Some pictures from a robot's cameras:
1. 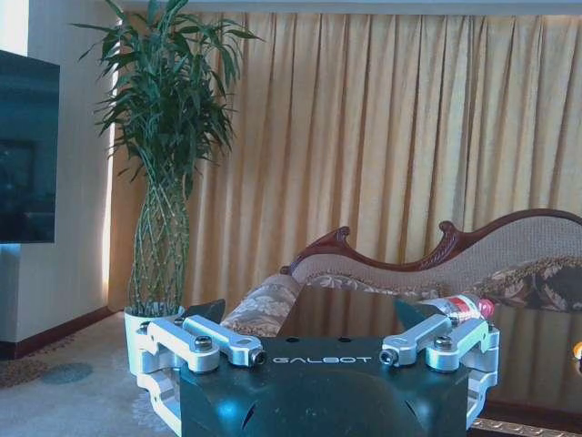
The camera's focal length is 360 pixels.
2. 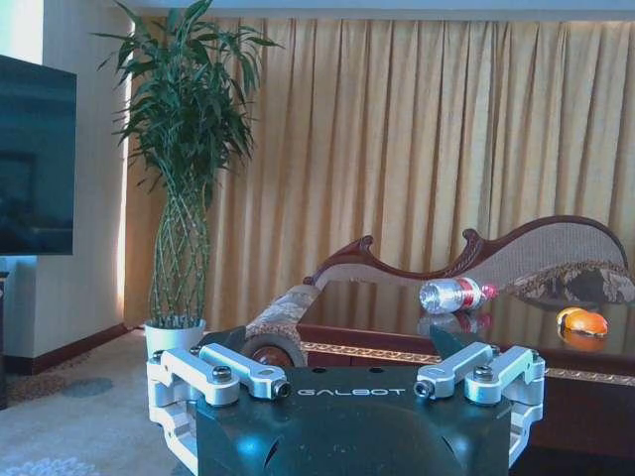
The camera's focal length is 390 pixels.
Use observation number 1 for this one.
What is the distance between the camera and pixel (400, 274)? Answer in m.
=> 1.94
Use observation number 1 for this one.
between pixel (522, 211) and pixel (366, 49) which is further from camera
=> pixel (366, 49)
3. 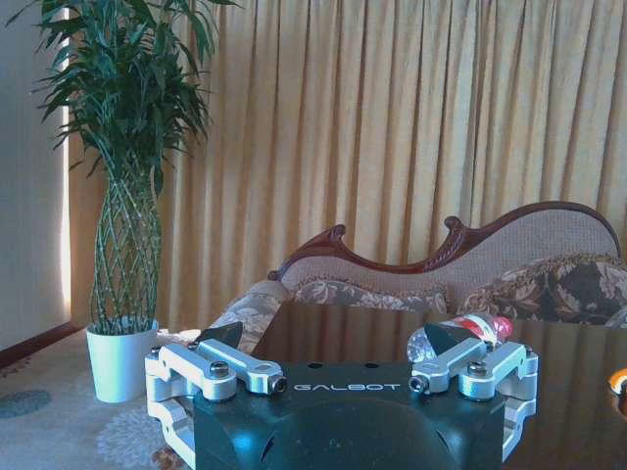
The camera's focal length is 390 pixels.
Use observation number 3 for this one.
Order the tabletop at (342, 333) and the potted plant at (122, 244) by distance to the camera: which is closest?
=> tabletop
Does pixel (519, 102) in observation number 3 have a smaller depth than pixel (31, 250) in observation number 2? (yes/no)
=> No
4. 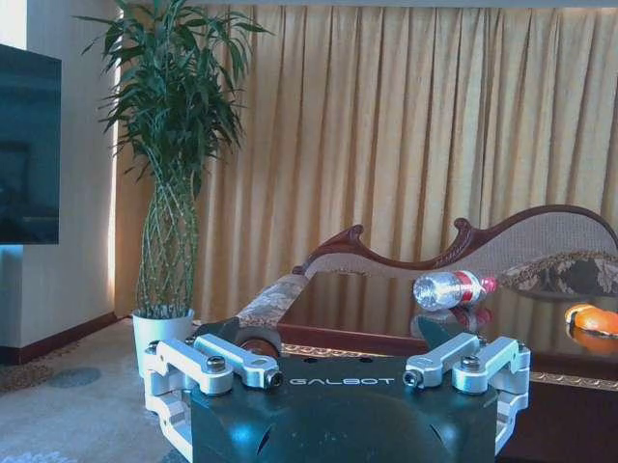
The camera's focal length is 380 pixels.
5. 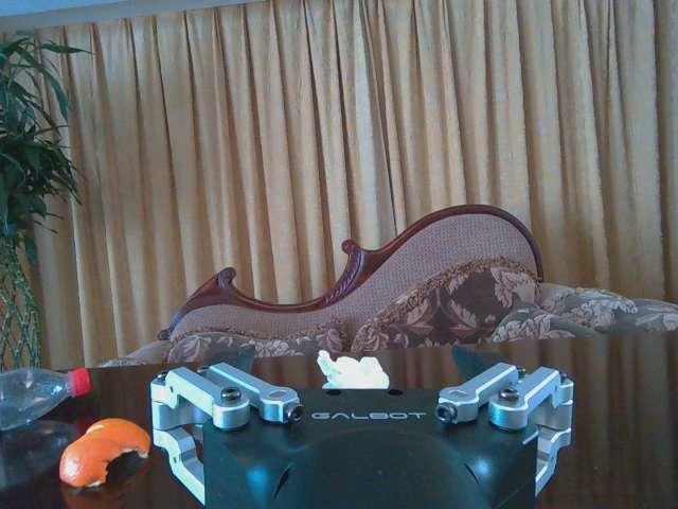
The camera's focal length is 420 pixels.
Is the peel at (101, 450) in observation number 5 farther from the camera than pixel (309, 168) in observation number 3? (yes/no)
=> No
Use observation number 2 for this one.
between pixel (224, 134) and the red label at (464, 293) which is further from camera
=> pixel (224, 134)
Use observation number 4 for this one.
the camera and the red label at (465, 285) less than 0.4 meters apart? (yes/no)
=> No
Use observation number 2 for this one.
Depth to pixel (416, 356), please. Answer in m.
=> 0.59
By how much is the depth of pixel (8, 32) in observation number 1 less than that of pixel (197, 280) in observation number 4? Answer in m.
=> 0.73
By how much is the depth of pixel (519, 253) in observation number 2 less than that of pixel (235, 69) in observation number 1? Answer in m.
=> 0.53
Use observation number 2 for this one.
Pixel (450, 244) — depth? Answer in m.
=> 2.59
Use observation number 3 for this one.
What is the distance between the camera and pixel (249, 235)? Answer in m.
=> 2.49
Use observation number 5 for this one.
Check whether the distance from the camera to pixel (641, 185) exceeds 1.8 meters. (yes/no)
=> Yes
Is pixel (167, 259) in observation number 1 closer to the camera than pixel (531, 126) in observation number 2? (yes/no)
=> Yes
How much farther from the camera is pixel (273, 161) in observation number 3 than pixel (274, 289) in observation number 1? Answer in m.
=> 0.81
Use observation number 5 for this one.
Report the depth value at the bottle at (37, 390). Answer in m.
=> 0.47
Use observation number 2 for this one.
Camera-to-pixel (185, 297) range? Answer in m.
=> 2.27
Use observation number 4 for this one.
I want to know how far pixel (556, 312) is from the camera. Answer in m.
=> 0.66
